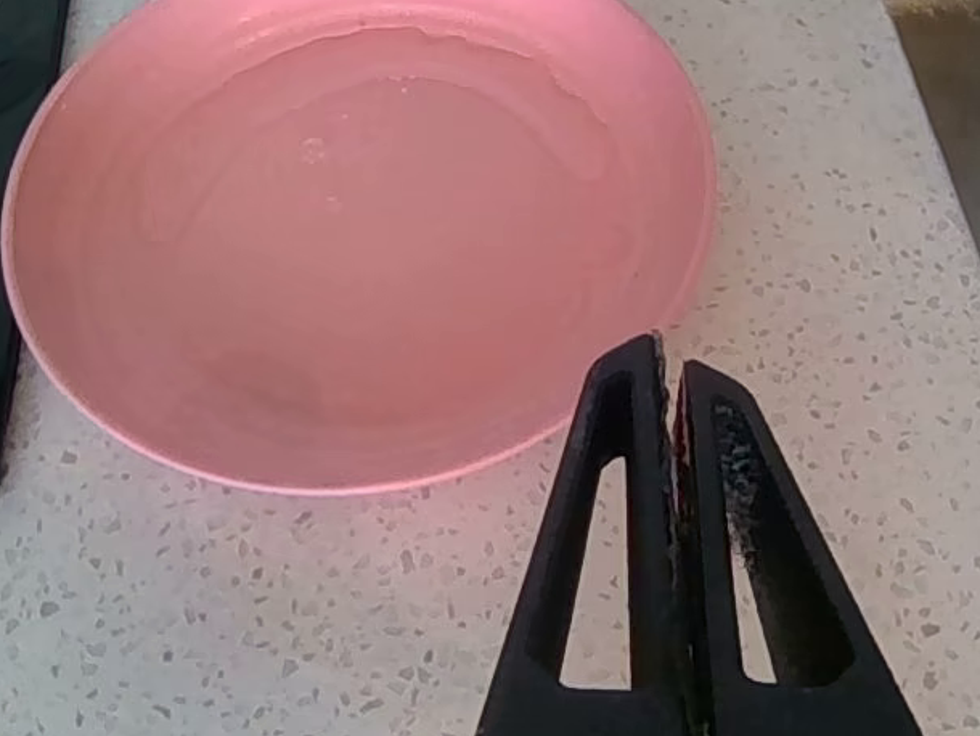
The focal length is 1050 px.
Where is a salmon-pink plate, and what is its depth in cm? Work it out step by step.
Position in the image: (355, 249)
Edges: (2, 212), (715, 212)
Span in the image = 715 − 2 = 713 px
Actual span ≈ 20.3 cm
Depth = focal length × actual span ÷ span in the image = 1050 × 20.3 ÷ 713 = 29.9 cm
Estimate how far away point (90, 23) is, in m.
0.373
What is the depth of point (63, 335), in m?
0.285
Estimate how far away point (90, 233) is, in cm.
31.3
